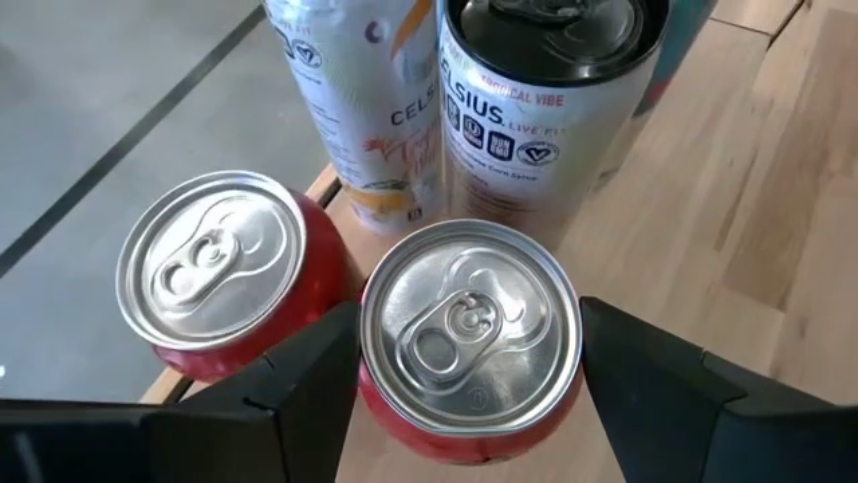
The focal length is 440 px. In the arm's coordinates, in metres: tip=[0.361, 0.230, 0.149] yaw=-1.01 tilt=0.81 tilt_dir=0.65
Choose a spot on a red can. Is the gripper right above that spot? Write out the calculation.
Red can: at (468, 334)
Going straight down, the gripper lands at: (472, 321)
Error right in the picture ~ -0.001 m
Error up in the picture ~ -0.007 m
Picture right, in the arm's axes = (cos(yaw), sin(yaw)) = (cos(-1.01), sin(-1.01)) = (0.532, -0.847)
Picture up, in the arm's axes = (-sin(yaw), cos(yaw)) = (0.847, 0.532)
Move = error right * picture right + error up * picture up = -0.001 * (0.532, -0.847) + (-0.007) * (0.847, 0.532) = (-0.006, -0.003) m
Goal = tip + move = (0.361, 0.230) + (-0.006, -0.003) = (0.355, 0.227) m
Distance to move = sqrt((-0.006)**2 + (-0.003)**2) = 0.007 m
Lined up (within 0.02 m)? 0.007 < 0.02, so yes
